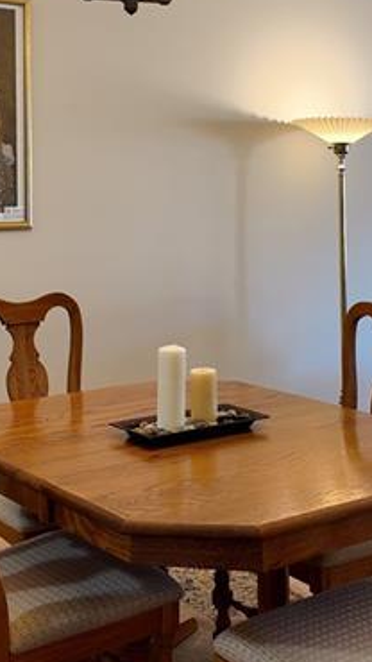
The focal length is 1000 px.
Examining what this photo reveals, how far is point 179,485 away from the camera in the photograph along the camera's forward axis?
194cm

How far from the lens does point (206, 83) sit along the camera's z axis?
13.5ft

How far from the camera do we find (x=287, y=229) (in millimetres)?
4440

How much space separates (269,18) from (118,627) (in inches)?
116

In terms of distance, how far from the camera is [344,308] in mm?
4370

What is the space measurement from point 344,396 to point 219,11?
77.2 inches

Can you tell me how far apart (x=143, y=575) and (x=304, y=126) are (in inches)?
95.0

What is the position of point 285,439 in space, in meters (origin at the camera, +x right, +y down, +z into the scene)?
(0.22, 0.24, 2.28)

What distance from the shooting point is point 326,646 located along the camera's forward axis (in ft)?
6.03

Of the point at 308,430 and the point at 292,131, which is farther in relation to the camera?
the point at 292,131

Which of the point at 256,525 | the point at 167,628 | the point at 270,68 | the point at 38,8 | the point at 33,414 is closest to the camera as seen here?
the point at 256,525

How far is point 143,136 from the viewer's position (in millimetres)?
3957

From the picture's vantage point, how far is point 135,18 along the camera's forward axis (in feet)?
12.7

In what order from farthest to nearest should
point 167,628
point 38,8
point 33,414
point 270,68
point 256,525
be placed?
1. point 270,68
2. point 38,8
3. point 33,414
4. point 167,628
5. point 256,525

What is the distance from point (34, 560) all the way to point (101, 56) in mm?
2181

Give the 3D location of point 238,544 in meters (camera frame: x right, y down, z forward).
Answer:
(0.09, 0.35, 1.73)

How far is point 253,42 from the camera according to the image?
4222mm

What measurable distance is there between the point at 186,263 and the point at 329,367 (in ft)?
3.10

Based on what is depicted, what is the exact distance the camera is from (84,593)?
210 cm

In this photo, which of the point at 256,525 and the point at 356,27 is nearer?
the point at 256,525

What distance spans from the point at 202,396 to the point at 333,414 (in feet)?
1.19

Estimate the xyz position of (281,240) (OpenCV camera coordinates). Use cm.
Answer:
(43, -40, 443)

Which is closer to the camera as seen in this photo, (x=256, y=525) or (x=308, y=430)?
(x=256, y=525)
